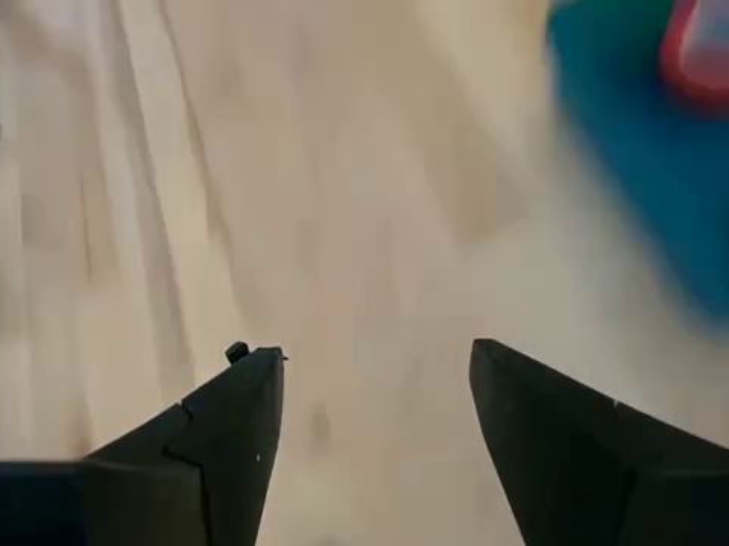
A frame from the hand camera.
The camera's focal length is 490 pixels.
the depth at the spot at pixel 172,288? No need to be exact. 13 in
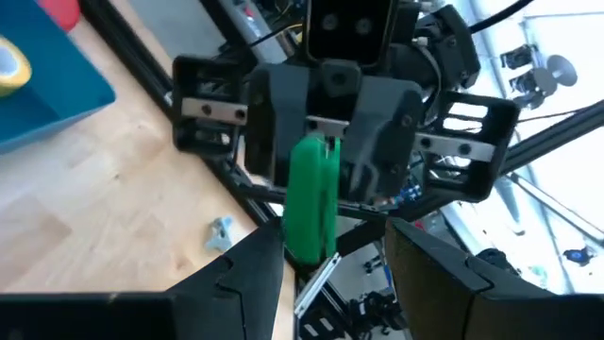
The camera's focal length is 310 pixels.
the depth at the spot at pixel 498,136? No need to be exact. 6 in
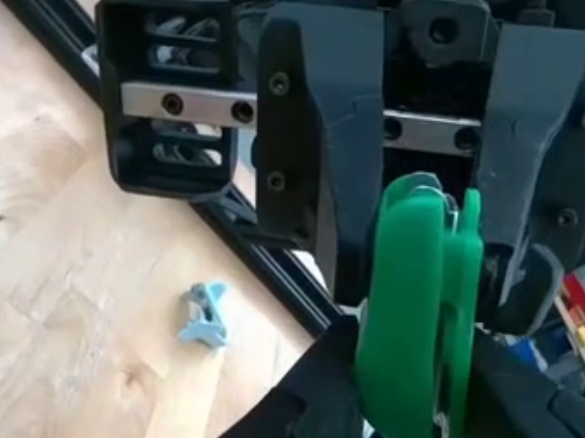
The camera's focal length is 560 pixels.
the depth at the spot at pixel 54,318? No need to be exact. 14 in
